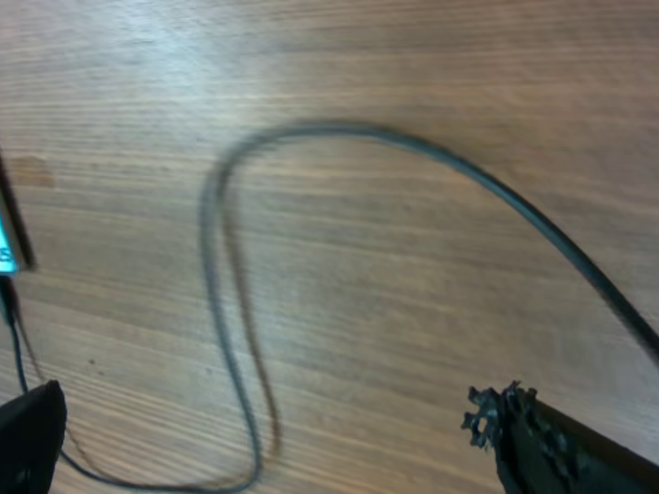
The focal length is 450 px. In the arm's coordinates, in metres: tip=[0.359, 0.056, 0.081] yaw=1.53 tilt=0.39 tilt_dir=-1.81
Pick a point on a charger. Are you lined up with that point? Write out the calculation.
Charger: pixel (566, 246)
Where the gripper would land: (370, 258)
Gap right in the image ≈ 0.065 m
Gap up in the image ≈ 0.015 m
Image right, in the arm's axes = (cos(yaw), sin(yaw)) = (cos(1.53), sin(1.53)) = (0.041, 0.999)
Image up, in the arm's axes = (-sin(yaw), cos(yaw)) = (-0.999, 0.041)
Move = gap right × image right + gap up × image up = 0.065 × (0.041, 0.999) + 0.015 × (-0.999, 0.041) = (-0.012, 0.066) m
Goal = tip + move = (0.359, 0.056) + (-0.012, 0.066) = (0.347, 0.122) m
Length of the move = √((-0.012)² + 0.066²) = 0.067 m
Lined up (within 0.02 m)? 0.067 ≥ 0.02, so no
